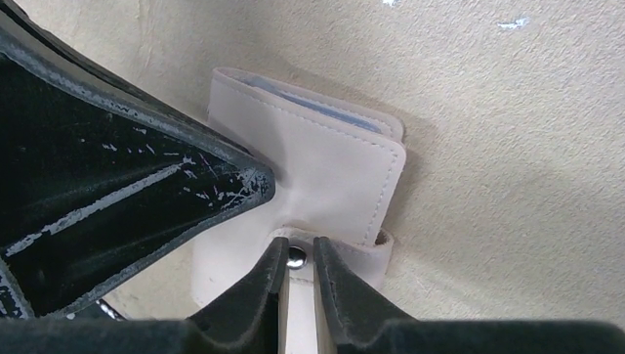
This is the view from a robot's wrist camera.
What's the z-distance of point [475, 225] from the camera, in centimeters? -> approximately 14.3 cm
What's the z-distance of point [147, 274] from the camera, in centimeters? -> approximately 23.5 cm
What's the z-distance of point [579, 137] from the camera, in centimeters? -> approximately 12.2 cm
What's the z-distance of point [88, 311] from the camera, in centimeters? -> approximately 27.1 cm
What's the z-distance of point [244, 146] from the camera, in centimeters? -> approximately 15.6 cm
